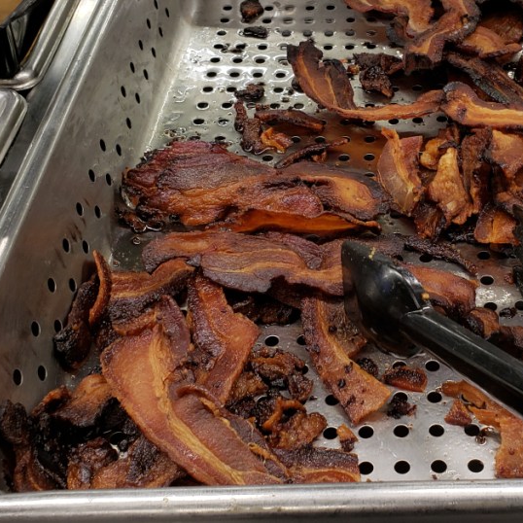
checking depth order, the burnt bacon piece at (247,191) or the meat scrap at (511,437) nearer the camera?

The meat scrap.

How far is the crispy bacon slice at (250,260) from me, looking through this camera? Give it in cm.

Around 43.4 cm.

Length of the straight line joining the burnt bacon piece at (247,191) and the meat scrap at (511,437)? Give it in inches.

Around 7.2 in.

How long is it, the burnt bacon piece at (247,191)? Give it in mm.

Around 132 mm.

